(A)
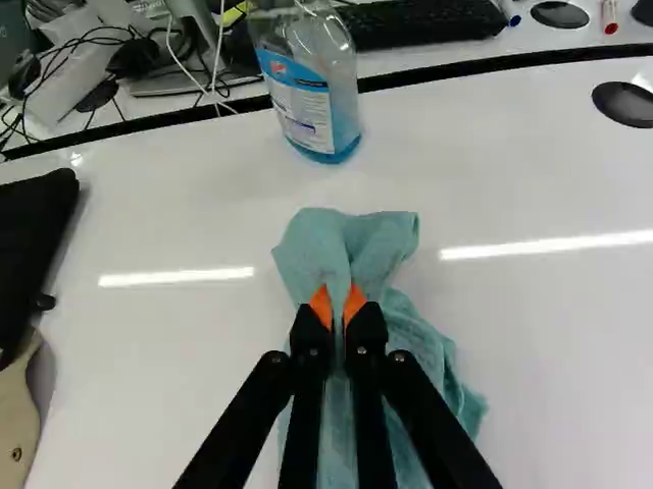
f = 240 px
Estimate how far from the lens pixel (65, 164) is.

approx. 38 centimeters

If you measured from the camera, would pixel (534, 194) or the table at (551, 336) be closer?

the table at (551, 336)

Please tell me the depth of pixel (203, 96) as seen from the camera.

approx. 40 centimeters

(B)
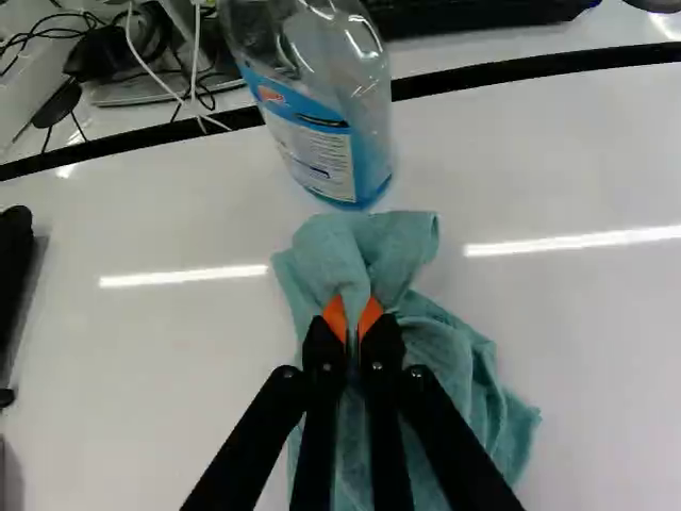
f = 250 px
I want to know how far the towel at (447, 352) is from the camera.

approx. 16 centimeters

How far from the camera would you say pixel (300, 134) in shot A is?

approx. 29 centimeters

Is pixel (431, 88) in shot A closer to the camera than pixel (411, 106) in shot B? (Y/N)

N

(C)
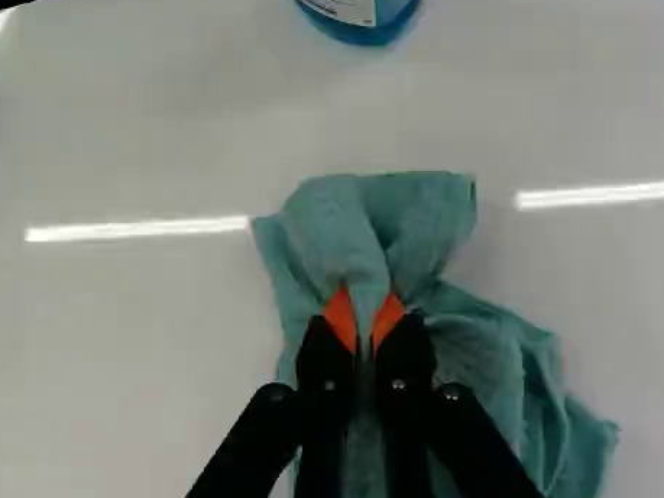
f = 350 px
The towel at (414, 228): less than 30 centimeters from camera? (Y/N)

Y

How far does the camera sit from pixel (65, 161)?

approx. 30 centimeters

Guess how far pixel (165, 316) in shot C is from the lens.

approx. 24 centimeters

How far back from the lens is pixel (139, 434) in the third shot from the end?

approx. 21 centimeters

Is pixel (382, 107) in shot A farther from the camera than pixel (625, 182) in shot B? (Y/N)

Y

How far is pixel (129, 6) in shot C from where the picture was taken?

approx. 33 centimeters

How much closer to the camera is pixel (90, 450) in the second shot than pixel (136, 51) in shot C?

11 centimeters

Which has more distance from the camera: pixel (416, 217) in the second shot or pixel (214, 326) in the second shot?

pixel (214, 326) in the second shot

